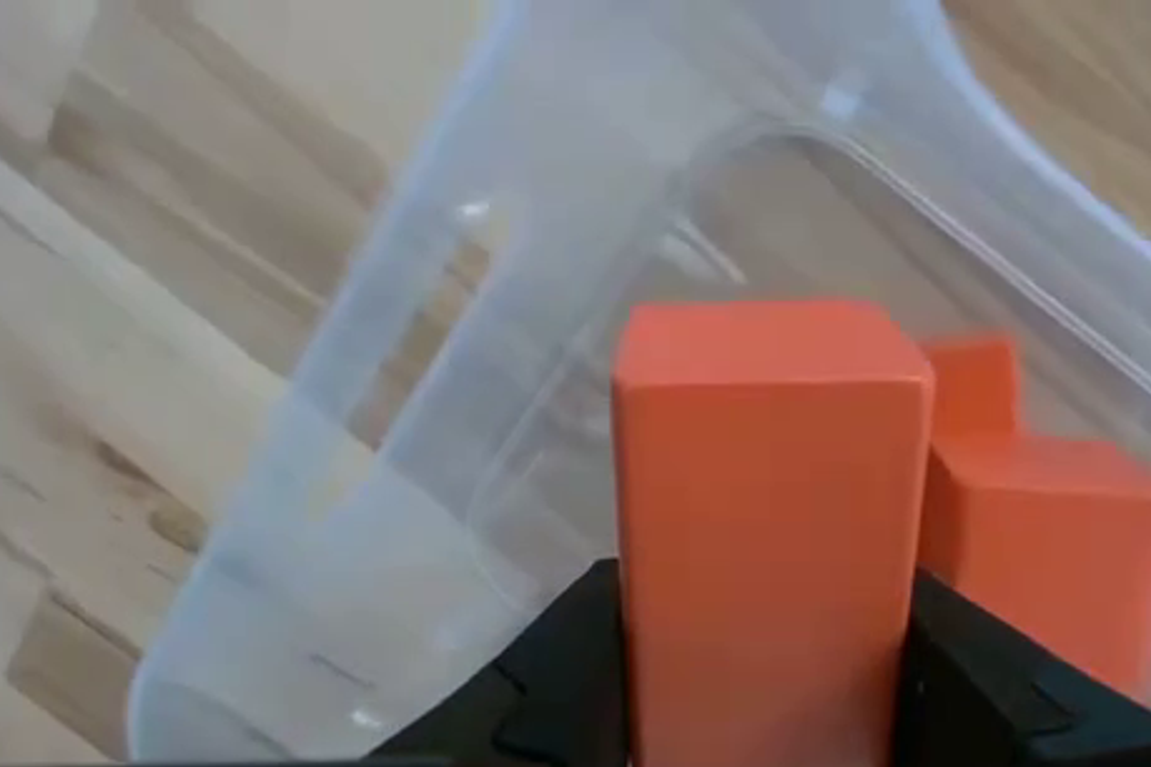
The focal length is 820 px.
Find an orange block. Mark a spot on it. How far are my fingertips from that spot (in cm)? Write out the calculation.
Where the fingertips would meet: pixel (745, 592), depth ≈ 10.9 cm
Orange block: pixel (768, 392), depth ≈ 7.2 cm
Ahead = object depth − fingertip depth = 7.2 − 10.9 = -3.7 cm
Right of the fingertips ≈ -0.2 cm
Down from the fingertips ≈ -2.4 cm
Distance = √(ahead² + right² + down²) = √((-3.7)² + (-0.2)² + (-2.4)²) = 4.4 cm
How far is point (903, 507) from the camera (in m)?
0.075
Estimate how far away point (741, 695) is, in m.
0.084
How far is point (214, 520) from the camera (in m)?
0.196
